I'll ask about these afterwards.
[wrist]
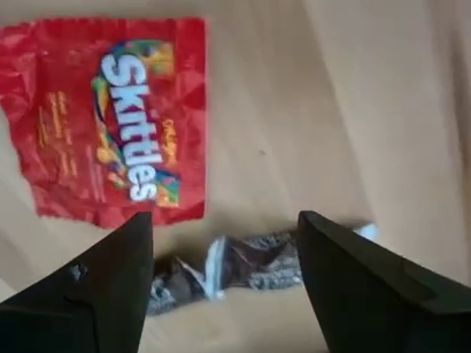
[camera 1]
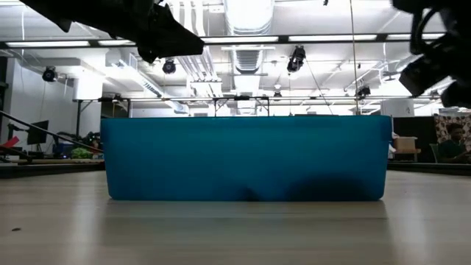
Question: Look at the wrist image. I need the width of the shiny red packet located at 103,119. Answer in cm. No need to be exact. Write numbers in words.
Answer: seven centimetres

